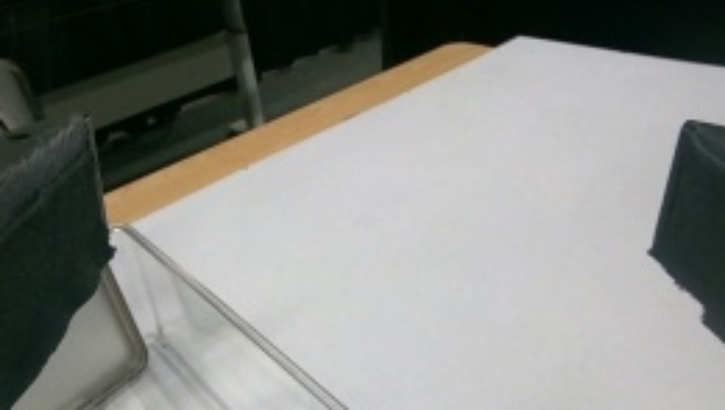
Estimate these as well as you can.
Q1. Let me know whether pixel 324,68 is farther from the camera than 70 inches. Write 1 for yes and 0 for no.
A1. 1

Q2. distance from camera to pixel 71,18? (Unit: inches) Digits only.
A2. 70.6

Q3. Would pixel 718,350 be more than 30 inches from the camera in this shot? Write 1 for yes and 0 for no.
A3. 0

